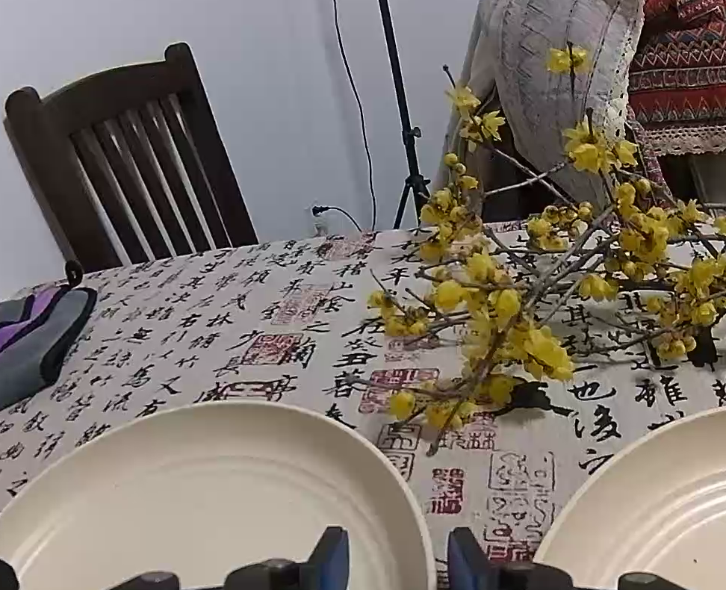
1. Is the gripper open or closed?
Open
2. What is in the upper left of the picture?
It is a dark wooden chair with a slatted back.
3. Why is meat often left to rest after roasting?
So it keeps its juices
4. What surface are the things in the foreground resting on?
A table covered with a calligraphy-print tablecloth
5. How far off is the spot near (128,162) from whoever took this picture? Report lengths in centimetres. Just the number.
78.1
6. what depth is the spot at (408,119) at
Report lengths in centimetres. Just the number.
150.2
7. Okay, how far behind the spot at (15,406) does the spot at (420,50) sit? Report lengths in centimetres. Just the number.
113.7
